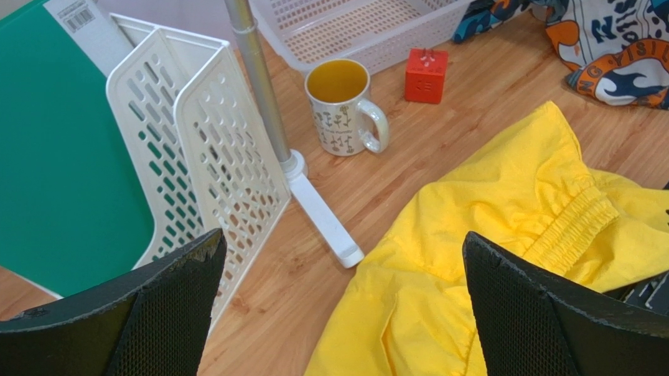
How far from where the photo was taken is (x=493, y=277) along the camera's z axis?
117 millimetres

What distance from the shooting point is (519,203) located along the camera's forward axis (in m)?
0.485

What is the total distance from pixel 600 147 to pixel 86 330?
2.187 ft

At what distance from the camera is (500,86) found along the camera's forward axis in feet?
2.163

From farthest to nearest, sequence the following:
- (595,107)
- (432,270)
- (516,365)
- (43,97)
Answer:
(595,107), (432,270), (43,97), (516,365)

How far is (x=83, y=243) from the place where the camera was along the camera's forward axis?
452 millimetres

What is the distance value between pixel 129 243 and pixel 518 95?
1.993 feet

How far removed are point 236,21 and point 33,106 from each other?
0.654 feet

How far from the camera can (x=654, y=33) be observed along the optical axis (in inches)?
21.74

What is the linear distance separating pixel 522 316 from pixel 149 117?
15.89 inches

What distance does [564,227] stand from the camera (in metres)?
0.471

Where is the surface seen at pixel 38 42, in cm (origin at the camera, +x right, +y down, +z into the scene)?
(-25.9, -12.8, 35.8)

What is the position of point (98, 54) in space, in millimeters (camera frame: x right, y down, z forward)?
(-231, -131, 399)

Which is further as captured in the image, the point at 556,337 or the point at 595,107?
the point at 595,107

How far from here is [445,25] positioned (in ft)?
2.198

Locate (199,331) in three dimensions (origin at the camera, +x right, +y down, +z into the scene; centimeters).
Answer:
(-4.2, 4.4, 12.5)

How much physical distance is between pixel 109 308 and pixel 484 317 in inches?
4.05

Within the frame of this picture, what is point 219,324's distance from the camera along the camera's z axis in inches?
20.01

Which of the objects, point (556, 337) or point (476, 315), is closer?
point (556, 337)

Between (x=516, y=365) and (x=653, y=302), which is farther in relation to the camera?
(x=653, y=302)

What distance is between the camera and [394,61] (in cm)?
69.7

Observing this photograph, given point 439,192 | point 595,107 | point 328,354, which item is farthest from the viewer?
point 595,107

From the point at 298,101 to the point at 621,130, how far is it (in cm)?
50.5
